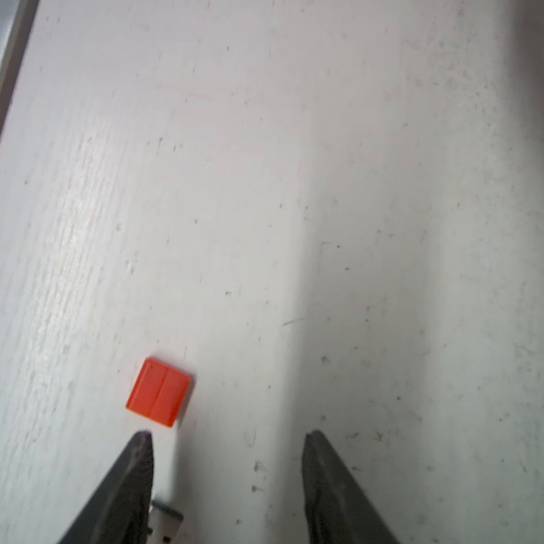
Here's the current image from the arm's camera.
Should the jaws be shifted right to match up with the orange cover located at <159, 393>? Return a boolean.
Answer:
False
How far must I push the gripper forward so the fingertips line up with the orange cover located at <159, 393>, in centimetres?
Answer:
Approximately 2.2 centimetres.
